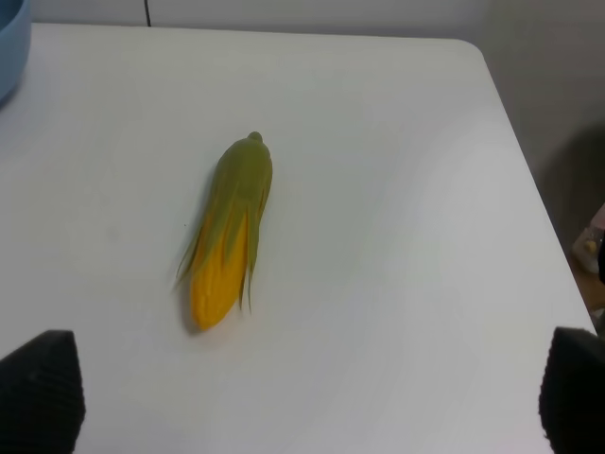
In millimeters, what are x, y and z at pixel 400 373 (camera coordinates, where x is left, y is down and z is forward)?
(-71, 101, 406)

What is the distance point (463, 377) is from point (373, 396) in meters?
0.067

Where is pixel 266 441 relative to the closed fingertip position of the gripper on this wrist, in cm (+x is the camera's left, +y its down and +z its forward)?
(2.7, 10.5, 24.9)

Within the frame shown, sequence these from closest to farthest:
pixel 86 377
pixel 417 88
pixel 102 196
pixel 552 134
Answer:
pixel 86 377, pixel 102 196, pixel 417 88, pixel 552 134

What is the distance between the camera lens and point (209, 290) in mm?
394

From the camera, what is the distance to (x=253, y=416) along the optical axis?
37.9cm

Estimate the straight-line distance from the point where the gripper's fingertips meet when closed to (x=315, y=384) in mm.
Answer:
287

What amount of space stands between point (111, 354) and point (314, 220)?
196mm

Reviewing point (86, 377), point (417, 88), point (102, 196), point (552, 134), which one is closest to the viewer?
point (86, 377)

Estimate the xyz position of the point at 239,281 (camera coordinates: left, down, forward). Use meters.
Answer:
(0.044, 0.036, 0.409)

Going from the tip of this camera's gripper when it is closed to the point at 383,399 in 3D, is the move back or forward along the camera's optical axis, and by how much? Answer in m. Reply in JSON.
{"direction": "forward", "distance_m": 0.272}

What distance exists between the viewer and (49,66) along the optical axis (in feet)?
1.977

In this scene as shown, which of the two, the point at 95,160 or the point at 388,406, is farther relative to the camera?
the point at 95,160

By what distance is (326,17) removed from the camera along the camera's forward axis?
0.672 metres

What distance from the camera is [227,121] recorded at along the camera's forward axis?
0.568 m

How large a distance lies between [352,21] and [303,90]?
5.21 inches

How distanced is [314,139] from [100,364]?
289 millimetres

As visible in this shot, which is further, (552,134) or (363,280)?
(552,134)

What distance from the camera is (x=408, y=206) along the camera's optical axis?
1.678 ft

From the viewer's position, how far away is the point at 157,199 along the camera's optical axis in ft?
1.624

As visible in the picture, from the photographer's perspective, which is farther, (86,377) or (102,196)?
(102,196)

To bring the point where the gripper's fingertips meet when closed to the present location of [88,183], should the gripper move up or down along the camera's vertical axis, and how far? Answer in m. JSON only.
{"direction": "up", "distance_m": 0.072}

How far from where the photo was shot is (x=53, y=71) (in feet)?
1.959

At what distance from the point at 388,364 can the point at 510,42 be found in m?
0.503

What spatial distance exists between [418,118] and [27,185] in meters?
0.377

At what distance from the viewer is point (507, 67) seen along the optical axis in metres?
0.760

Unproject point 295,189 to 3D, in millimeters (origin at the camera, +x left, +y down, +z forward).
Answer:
(4, -37, 516)
